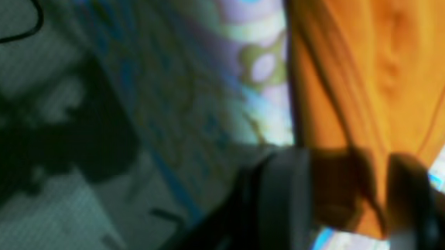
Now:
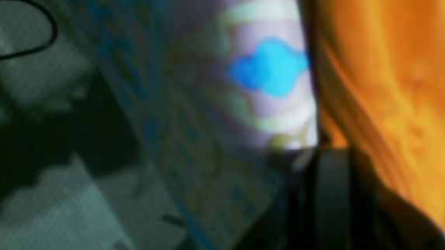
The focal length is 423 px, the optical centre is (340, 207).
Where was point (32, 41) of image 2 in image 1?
[18, 27]
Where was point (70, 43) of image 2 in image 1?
[57, 32]
